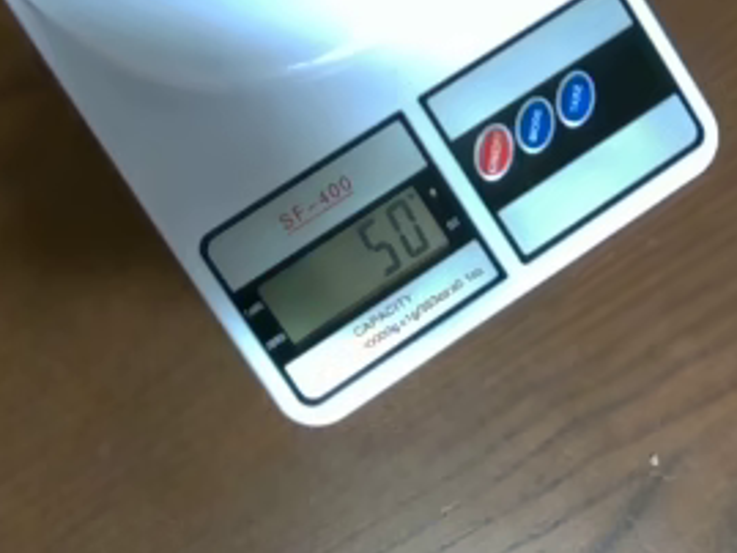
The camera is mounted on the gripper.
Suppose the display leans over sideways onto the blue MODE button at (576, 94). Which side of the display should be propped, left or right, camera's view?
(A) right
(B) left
A
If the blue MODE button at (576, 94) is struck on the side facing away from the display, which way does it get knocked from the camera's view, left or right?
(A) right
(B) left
B
